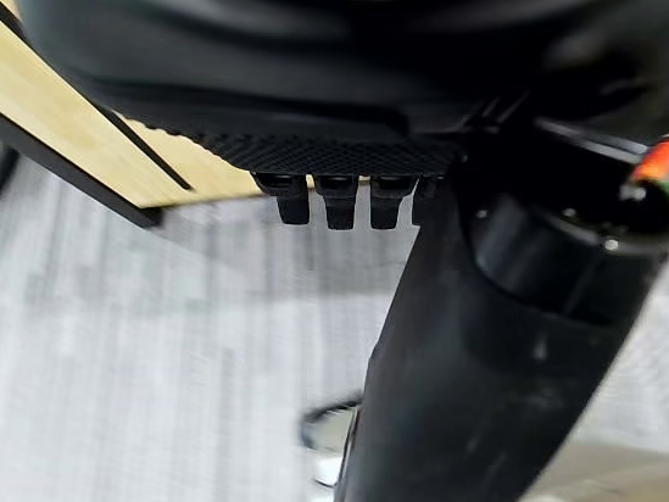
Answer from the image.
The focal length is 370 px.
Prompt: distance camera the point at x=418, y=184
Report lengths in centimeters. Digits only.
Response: 12.5

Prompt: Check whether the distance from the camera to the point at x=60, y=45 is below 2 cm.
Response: no

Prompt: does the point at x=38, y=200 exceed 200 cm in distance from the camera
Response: no

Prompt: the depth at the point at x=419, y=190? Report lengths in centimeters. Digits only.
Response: 13.0

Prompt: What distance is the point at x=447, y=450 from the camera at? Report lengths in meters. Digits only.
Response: 0.064

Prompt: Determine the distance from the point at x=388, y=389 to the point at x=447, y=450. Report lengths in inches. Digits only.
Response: 0.6

